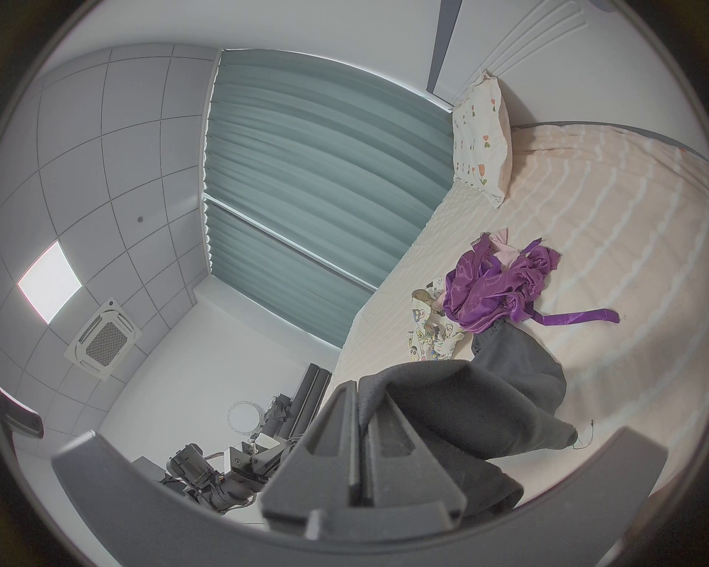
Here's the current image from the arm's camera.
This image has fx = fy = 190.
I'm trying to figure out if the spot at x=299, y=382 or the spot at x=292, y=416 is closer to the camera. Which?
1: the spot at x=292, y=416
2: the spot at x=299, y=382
1
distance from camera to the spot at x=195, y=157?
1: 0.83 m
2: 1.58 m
2
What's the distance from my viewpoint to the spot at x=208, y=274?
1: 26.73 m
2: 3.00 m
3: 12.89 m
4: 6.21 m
2
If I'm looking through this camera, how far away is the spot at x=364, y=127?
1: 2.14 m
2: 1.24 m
2
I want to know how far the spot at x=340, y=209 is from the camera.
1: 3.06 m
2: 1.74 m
2
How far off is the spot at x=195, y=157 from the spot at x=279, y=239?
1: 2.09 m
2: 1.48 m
2
